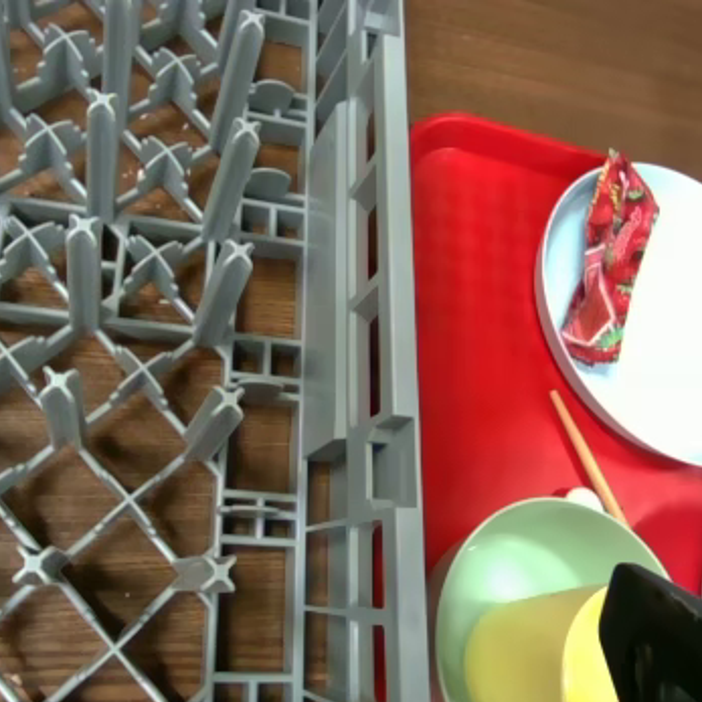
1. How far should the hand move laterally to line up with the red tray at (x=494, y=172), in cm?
I'd say 12.3 cm to the right.
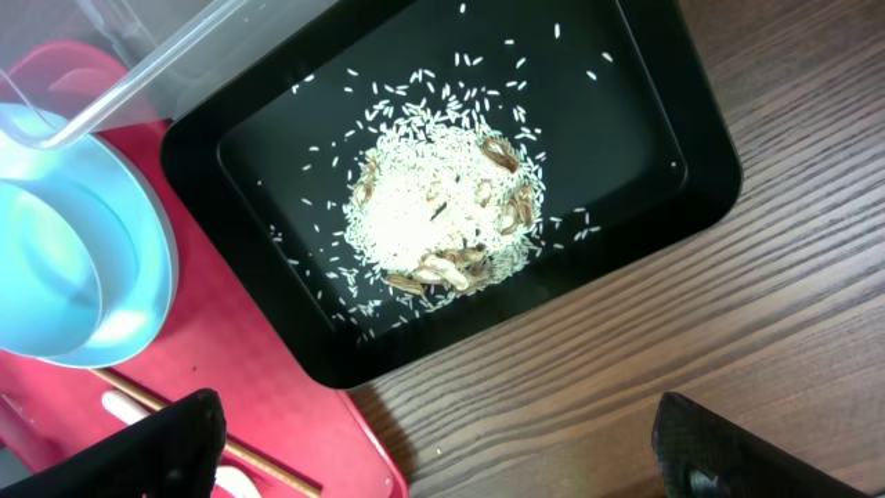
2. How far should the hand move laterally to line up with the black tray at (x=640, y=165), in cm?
I'd say 11.6 cm to the right.
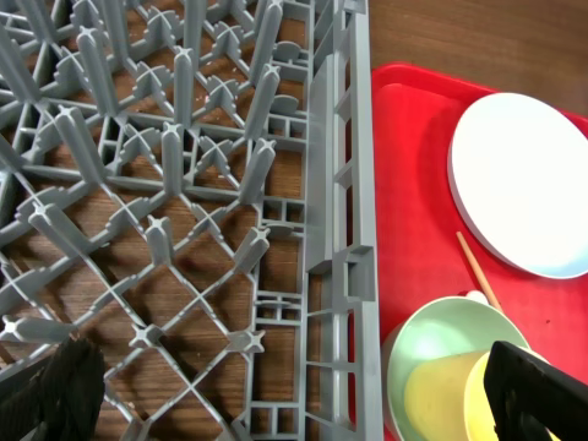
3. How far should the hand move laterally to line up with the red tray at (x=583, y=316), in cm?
I'd say 26.4 cm to the right.
